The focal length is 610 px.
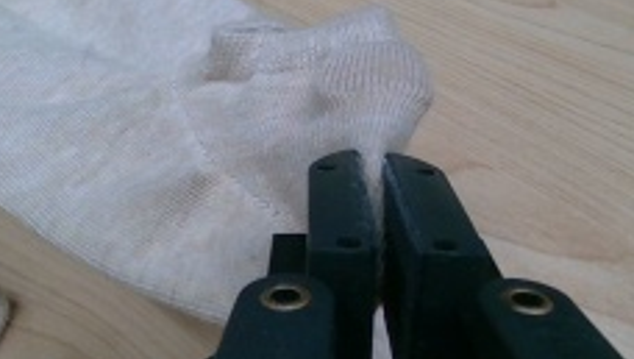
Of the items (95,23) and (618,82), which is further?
(618,82)

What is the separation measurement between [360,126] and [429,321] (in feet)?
0.13

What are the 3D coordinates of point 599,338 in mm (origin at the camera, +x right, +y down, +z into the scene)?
(29, 16, 62)

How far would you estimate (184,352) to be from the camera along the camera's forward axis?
0.482 feet

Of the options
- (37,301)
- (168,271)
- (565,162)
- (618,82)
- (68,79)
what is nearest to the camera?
(168,271)

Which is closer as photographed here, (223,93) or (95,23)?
(223,93)

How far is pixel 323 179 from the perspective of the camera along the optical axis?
9.1 cm

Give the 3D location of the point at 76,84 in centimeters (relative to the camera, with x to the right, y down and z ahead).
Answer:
(-4.7, -1.9, 11.9)

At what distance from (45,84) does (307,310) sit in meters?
0.08

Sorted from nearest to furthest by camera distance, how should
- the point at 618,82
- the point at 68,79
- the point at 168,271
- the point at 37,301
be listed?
the point at 168,271, the point at 68,79, the point at 37,301, the point at 618,82

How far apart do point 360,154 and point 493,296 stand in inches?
1.53

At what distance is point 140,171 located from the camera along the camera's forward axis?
0.10 metres

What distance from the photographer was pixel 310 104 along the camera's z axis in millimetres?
107

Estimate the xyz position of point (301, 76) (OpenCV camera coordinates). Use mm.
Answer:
(-3, -19, 110)

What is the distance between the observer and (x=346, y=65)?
4.29 inches

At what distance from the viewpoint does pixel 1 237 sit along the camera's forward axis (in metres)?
0.17

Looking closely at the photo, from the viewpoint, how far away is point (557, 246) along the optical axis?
169mm

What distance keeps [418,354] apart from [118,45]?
94 mm

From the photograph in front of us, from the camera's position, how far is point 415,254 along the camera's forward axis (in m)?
0.07

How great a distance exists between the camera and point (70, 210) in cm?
9.9

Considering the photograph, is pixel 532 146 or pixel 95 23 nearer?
pixel 95 23

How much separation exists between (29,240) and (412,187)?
0.398 feet

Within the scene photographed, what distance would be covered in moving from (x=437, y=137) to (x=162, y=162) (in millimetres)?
111
